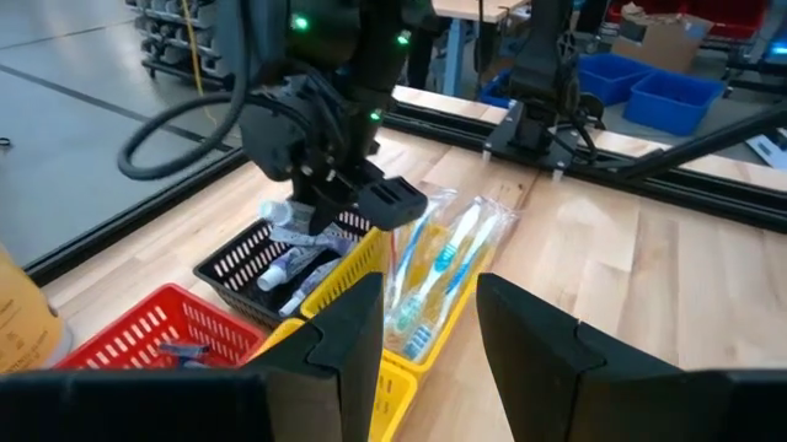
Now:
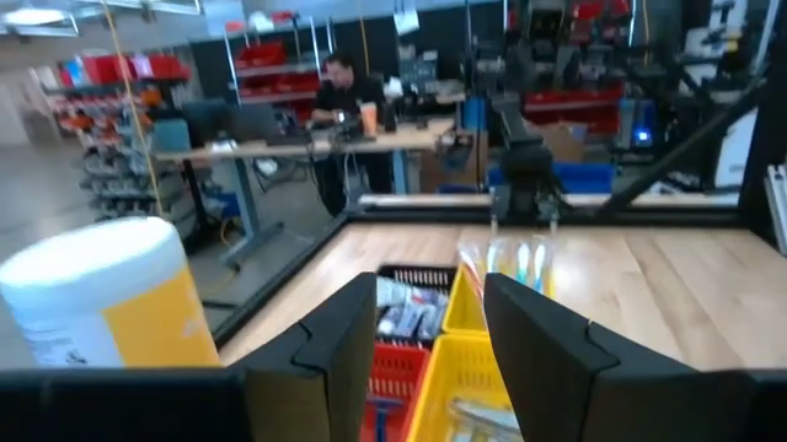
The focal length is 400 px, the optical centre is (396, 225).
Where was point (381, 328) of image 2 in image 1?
[266, 276]
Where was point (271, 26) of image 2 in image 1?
out of view
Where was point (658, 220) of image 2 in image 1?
[698, 200]
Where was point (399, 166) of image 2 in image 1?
[454, 40]
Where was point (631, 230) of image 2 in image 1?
[656, 205]
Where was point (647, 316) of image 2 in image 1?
hidden
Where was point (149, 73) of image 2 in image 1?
out of view
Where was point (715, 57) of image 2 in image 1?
out of view
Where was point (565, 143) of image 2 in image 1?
[672, 43]
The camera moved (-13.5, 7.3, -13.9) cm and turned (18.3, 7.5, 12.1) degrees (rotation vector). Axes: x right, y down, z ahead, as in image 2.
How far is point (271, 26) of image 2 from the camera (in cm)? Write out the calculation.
Match in image 1: out of view, so can't triangulate
Depth ≈ 515.6 cm
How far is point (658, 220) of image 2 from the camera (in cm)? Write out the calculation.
Match in image 1: (698, 200)
Lens distortion: small
Corrected for the turn = (698, 200) rotated by (-18.3, -7.5, -12.1) degrees = (627, 272)
Parallax in y = 272 - 220 = 52 px
Pixels from centre = 272 - 225 = 47 px
Depth = (focal length * move down - pixels from centre * move ahead) / parallax = (400 * 7.3 - 47 * (-13.9)) / 52 = (2920 - (-653.3)) / 52 = 3573.3 / 52 = 68.7 cm
